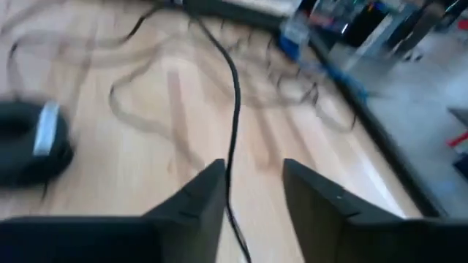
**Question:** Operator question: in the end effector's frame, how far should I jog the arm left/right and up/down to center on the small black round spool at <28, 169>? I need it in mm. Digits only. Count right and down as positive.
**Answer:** (-148, 24)

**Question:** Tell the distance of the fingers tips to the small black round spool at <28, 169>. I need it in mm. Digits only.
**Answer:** 156

